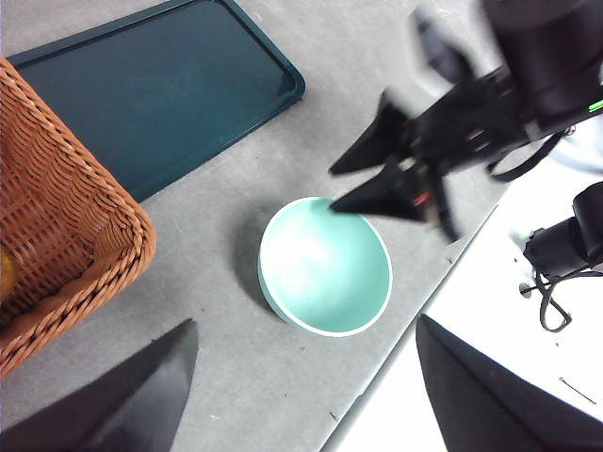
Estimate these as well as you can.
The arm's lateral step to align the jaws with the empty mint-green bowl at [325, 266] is 0.015 metres right.
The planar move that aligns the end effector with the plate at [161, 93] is 0.141 metres left and 0.046 metres up.
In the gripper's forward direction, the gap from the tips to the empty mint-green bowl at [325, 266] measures 0.267 metres.
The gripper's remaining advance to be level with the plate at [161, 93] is 0.323 metres.
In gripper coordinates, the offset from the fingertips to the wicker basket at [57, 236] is 0.187 metres left, 0.048 metres down and 0.191 metres forward.
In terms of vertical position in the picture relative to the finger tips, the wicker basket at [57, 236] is further up.
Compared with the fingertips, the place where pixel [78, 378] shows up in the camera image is lower.
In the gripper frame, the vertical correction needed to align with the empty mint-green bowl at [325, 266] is 0.109 metres down.
